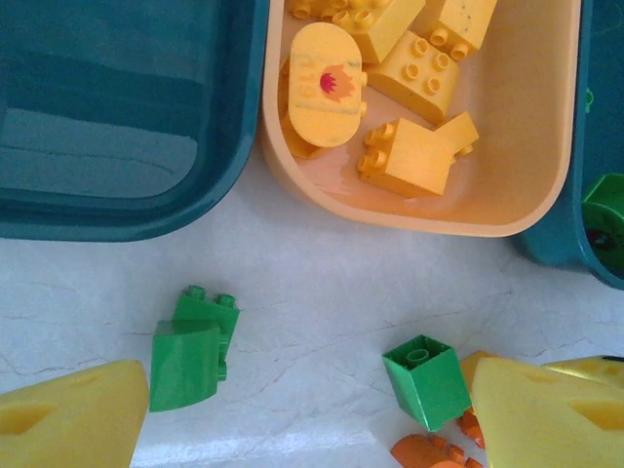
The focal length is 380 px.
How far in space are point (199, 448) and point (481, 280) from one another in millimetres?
205

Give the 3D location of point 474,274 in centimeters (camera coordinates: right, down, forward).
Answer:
(11.5, 2.7, 26.0)

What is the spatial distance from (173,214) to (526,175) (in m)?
0.187

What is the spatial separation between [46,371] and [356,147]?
202 millimetres

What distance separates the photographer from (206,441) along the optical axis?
0.679 feet

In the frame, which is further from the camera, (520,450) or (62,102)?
(62,102)

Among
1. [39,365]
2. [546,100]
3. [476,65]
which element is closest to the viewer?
[39,365]

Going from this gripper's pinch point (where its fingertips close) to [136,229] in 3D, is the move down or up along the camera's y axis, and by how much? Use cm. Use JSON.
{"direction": "up", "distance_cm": 3.7}

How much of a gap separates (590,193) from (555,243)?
7.4cm

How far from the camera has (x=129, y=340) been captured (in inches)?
7.71

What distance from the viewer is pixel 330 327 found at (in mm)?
229

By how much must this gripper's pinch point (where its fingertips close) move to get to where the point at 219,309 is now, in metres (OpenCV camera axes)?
(-0.045, 0.003, 0.102)

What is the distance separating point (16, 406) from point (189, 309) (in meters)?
0.120

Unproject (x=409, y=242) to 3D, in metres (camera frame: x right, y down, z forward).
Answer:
(0.066, 0.004, 0.245)

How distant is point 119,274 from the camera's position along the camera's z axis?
0.194 m

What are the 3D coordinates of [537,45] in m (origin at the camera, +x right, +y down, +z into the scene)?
(0.131, -0.108, 0.215)

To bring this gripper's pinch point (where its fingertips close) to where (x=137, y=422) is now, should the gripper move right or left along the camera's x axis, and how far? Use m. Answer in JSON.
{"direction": "left", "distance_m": 0.040}

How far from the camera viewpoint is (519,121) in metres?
0.222

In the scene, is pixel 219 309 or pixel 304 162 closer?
pixel 219 309

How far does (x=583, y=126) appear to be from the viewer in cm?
20.0

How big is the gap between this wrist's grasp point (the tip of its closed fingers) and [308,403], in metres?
0.146

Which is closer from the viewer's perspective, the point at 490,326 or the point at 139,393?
the point at 139,393

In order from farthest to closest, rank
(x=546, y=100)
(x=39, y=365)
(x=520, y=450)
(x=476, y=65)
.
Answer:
(x=476, y=65) > (x=546, y=100) > (x=39, y=365) > (x=520, y=450)

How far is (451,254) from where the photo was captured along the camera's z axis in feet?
0.836

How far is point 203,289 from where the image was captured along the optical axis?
19.8cm

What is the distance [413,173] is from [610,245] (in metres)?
0.166

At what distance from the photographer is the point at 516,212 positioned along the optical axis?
0.653ft
